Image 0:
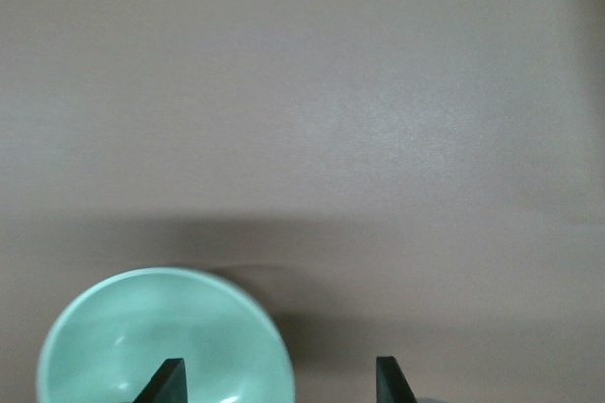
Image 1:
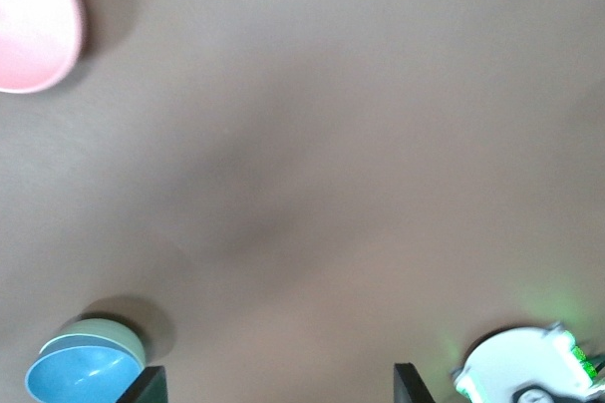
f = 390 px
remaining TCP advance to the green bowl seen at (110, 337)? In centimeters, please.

31.8 cm

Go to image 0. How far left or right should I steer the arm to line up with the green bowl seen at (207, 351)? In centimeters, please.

left: 5.1 cm

